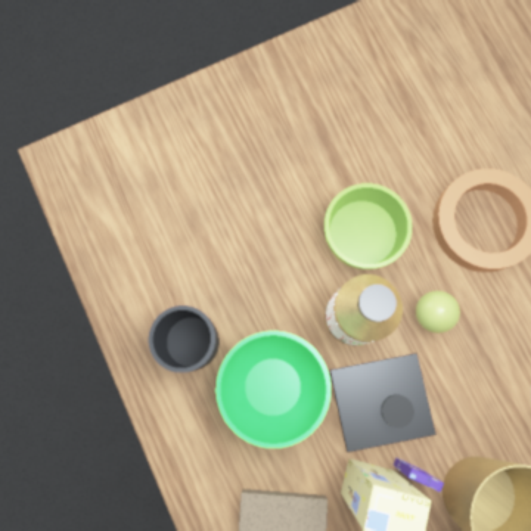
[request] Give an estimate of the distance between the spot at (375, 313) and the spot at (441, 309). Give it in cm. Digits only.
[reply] 12.2
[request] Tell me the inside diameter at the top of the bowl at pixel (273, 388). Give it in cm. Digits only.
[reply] 10.1
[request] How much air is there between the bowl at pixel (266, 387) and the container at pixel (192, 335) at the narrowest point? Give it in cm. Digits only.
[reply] 1.1
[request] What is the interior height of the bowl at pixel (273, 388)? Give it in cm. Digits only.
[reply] 4.1
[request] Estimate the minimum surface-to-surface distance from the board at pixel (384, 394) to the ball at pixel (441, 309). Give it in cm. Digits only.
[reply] 2.6
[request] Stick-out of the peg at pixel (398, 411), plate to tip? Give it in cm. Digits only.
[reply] 0.6
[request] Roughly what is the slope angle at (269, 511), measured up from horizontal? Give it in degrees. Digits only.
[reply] 0
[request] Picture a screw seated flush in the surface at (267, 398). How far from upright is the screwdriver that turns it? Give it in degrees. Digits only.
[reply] 0
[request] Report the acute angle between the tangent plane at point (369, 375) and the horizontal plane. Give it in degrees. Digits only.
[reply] 0
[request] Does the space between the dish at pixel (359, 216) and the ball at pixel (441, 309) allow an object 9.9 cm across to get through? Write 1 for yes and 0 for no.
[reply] 0
